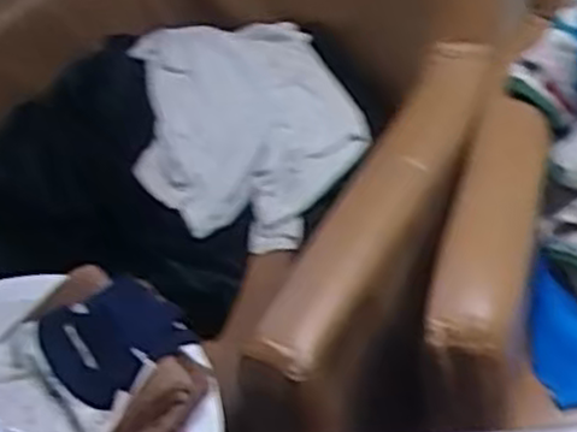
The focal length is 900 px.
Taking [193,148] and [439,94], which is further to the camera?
[193,148]

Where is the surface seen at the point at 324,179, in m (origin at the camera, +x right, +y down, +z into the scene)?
(0.044, -0.044, 1.085)

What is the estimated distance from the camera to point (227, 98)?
108.7 centimetres

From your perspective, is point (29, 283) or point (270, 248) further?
point (270, 248)

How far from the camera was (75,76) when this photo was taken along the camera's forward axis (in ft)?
3.764

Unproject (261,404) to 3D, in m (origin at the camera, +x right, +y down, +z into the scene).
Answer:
(-0.028, 0.201, 0.953)

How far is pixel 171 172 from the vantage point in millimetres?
1030

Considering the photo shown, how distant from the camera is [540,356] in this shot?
985 mm

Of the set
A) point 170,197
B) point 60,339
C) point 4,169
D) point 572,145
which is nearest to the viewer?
point 60,339

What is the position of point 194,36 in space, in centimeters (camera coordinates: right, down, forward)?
(-11.5, -21.9, 110.8)

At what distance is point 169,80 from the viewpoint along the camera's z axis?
1.079m

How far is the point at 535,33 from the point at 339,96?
9.75 inches

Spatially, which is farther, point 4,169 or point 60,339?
point 4,169

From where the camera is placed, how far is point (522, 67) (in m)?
0.937

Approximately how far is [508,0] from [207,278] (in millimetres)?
486

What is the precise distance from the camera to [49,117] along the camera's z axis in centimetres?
115.9

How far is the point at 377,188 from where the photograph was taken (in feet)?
3.026

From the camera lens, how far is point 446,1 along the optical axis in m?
1.086

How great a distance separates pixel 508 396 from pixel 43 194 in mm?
623

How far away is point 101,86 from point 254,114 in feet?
0.656

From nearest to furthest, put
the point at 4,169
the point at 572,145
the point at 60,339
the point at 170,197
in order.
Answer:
the point at 60,339
the point at 572,145
the point at 170,197
the point at 4,169

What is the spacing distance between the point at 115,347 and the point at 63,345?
0.145 ft

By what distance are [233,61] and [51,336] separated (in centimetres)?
44.7
